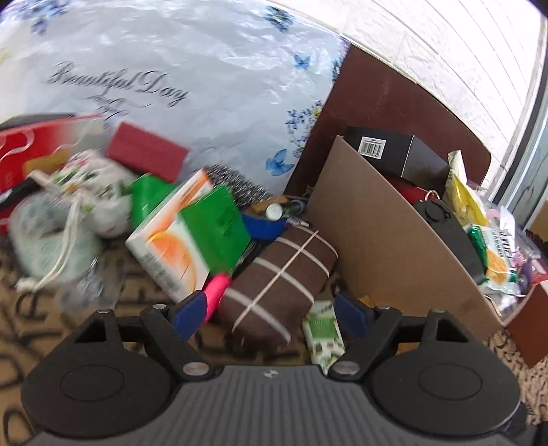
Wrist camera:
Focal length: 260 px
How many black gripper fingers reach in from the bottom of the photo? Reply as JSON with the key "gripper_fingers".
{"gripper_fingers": 2}
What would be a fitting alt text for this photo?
A black gripper faces a jumbled pile of colorful household items next to a filled brown box.
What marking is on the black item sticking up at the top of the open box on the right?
A white barcode label
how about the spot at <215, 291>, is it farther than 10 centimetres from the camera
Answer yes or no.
Yes
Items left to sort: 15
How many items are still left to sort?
There are 15 items left to sort.
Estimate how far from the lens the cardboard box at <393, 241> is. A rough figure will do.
About 20 centimetres
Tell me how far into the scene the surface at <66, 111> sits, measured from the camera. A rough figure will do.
About 19 centimetres
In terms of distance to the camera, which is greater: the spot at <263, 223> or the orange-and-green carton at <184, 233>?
The spot at <263, 223>
